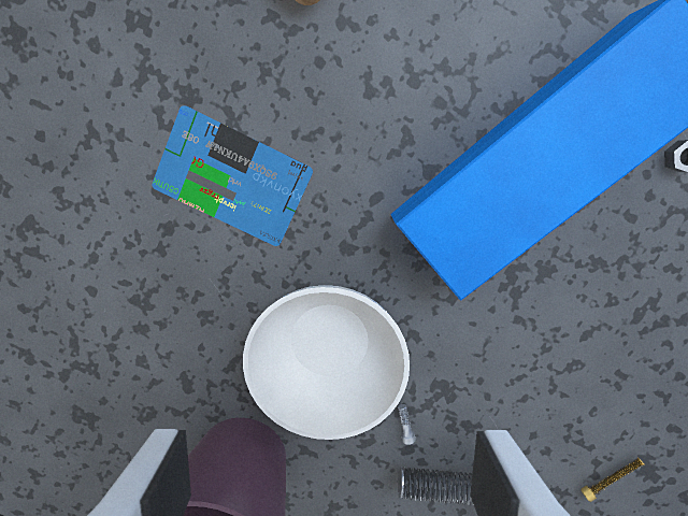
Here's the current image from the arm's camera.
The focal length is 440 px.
**What lateral offset separates the nut from the gripper's fingertips?
A. 194 millimetres to the left
B. 194 millimetres to the right**
B. 194 millimetres to the right

**What lateral offset separates the cup from the gripper's fingertips?
A. 54 millimetres to the left
B. 54 millimetres to the right**
A. 54 millimetres to the left

**What lateral offset separates the bolt located at column 610, row 479 from the gripper's fingertips?
A. 190 millimetres to the left
B. 190 millimetres to the right**
B. 190 millimetres to the right

**What lateral offset separates the block from the gripper's fingertips?
A. 112 millimetres to the left
B. 112 millimetres to the right**
B. 112 millimetres to the right

**What lateral offset separates the bolt located at column 405, row 426 from the gripper's fingertips?
A. 48 millimetres to the right
B. 48 millimetres to the left**
A. 48 millimetres to the right

**What lateral offset separates pixel column 20, row 95 from the gripper's fingertips?
A. 184 millimetres to the right
B. 184 millimetres to the left**
B. 184 millimetres to the left

**How far would the fingers have to move in a straight line to touch the bolt located at column 434, row 485?
A. 288 millimetres
B. 87 millimetres
C. 193 millimetres
D. 130 millimetres**
C. 193 millimetres

